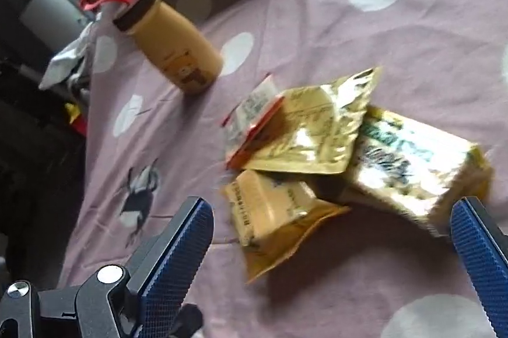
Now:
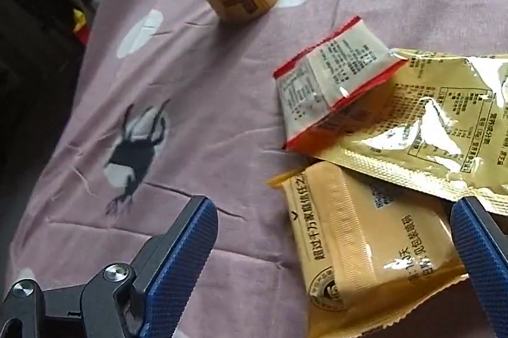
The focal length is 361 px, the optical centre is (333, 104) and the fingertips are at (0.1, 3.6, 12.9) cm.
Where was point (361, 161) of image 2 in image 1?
[264, 163]
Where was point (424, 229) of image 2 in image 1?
[298, 193]
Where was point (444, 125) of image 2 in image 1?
[306, 131]
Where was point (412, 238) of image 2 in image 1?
[292, 200]
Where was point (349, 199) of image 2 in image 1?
[260, 187]
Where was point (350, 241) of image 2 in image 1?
[261, 211]
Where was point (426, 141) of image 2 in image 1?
[297, 143]
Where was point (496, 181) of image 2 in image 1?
[331, 156]
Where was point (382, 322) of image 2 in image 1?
[285, 256]
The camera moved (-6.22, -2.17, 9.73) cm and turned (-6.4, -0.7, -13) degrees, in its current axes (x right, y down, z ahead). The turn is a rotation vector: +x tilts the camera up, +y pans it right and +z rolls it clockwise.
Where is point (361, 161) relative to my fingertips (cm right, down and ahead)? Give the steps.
In image 1: (264, 163)
Lens distortion: small
Corrected for the turn = (264, 163) rotated by (6.4, 0.7, 13) degrees = (262, 106)
Parallax in x = 262 - 361 = -99 px
Pixels from centre = 262 - 333 = -71 px
Depth = (focal length * move right - pixels from centre * move ahead) / parallax = (361 * (-6.22) - (-71) * 9.73) / (-99) = (-2245.42 - (-690.83)) / (-99) = -1554.59 / (-99) = 15.7 cm
Right of the camera = (x - centre x) * depth / focal length = (361 - 333) * 15.7 / 361 = 1.2 cm
Down from the camera = (y - centre y) * depth / focal length = (161 - 104) * 15.7 / 361 = 2.5 cm
From the fingertips = (right, down, depth) - fingertips = (1.2, 2.5, 15.7) - (0.1, 3.6, 12.9) = (1.1, -1.1, 2.8) cm
Would the fingertips close on that exact spot? no
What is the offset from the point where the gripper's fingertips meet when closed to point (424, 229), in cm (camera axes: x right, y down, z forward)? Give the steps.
In image 1: (298, 193)
Lens distortion: noticeable, but triangulation still works here
Corrected for the turn = (298, 193) rotated by (6.4, 0.7, 13) degrees = (289, 142)
Parallax in x = 289 - 424 = -135 px
Pixels from centre = 289 - 333 = -44 px
Depth = (focal length * move right - pixels from centre * move ahead) / parallax = (361 * (-6.22) - (-44) * 9.73) / (-135) = (-2245.42 - (-428.12)) / (-135) = -1817.3 / (-135) = 13.5 cm
Right of the camera: about 3.7 cm
Down from the camera: about 5.0 cm
From the fingertips = (right, down, depth) - fingertips = (3.7, 5.0, 13.5) - (0.1, 3.6, 12.9) = (3.6, 1.4, 0.6) cm
Would the fingertips close on that exact spot? maybe
